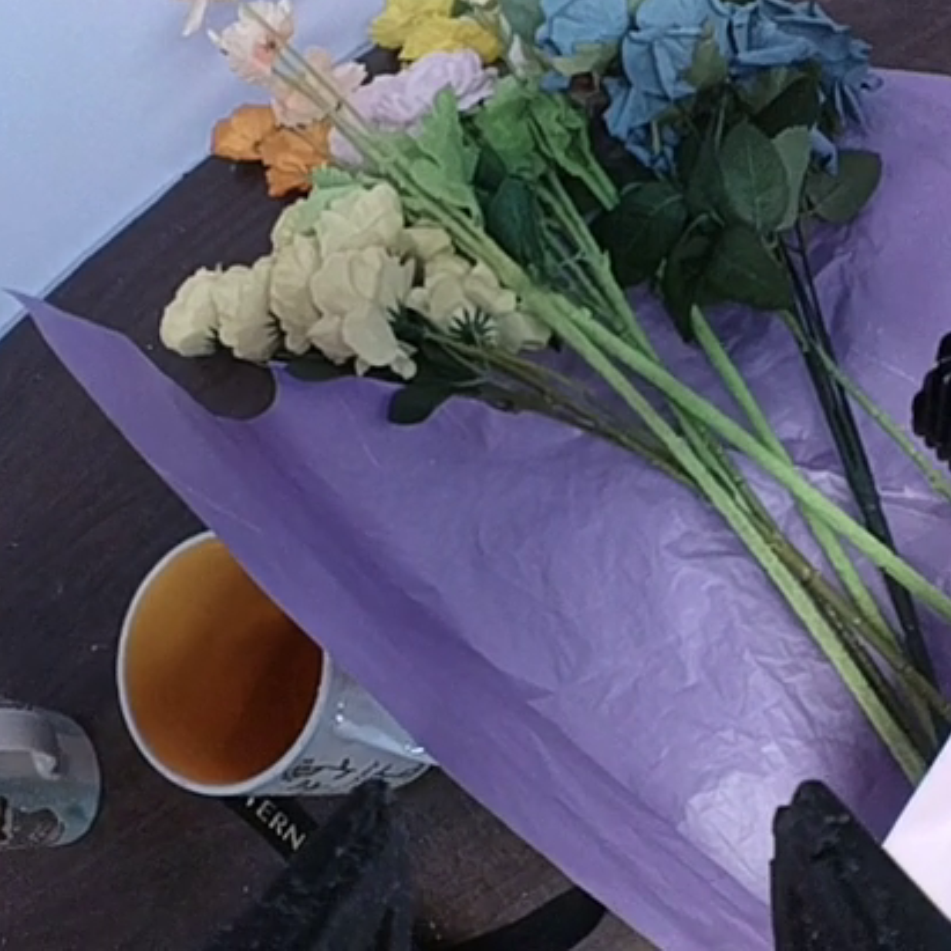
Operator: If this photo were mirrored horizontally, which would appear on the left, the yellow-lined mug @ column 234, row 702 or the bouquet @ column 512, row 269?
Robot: the bouquet
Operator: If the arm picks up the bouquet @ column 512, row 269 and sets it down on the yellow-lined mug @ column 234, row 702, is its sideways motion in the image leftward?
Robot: yes
